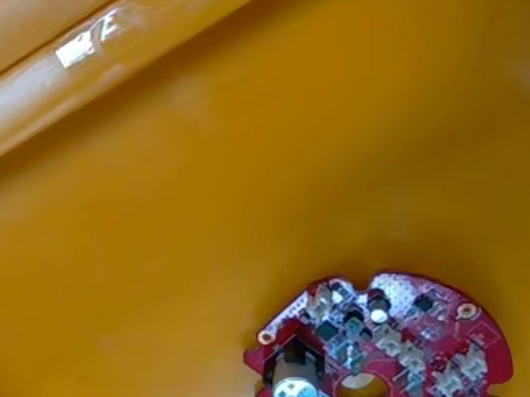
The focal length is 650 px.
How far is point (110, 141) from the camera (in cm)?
21.4
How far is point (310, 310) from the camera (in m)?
0.22
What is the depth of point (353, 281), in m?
0.23
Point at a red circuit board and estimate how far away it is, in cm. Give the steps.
Position in the image: (422, 350)
Endpoints: (261, 376), (509, 351)
Apparent size = sqrt((509 - 261)^2 + (376 - 351)^2) = 249 px
Actual size: about 8.7 cm
Distance = focal length * actual size / apparent size = 650 * 8.7 / 249 = 22.7 cm
